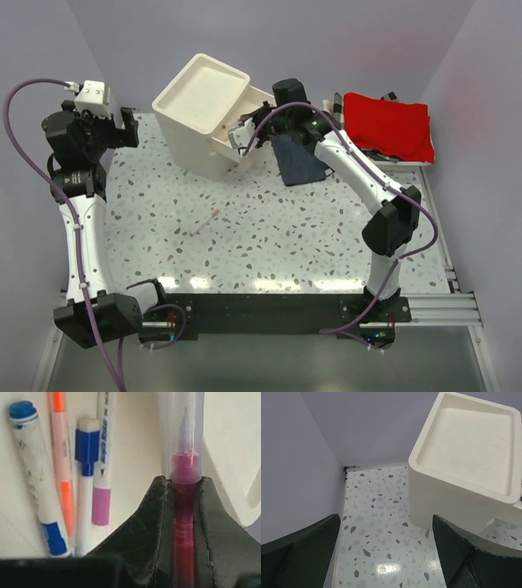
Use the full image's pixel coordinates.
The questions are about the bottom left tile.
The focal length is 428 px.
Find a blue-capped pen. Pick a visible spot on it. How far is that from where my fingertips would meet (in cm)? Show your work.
Where the fingertips would meet: pixel (183, 487), depth ≈ 14.9 cm
Blue-capped pen: pixel (32, 473), depth ≈ 25.9 cm
Forward = object depth − fingertip depth = 25.9 − 14.9 = 11.0 cm
Right of the fingertips ≈ -9.3 cm
Down from the fingertips ≈ 0.5 cm
Total distance = √(forward² + right² + down²) = √(11.0² + (-9.3)² + 0.5²) = 14.4 cm
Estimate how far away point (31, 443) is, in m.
0.250
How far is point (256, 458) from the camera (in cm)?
37.8
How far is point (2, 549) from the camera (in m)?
0.189
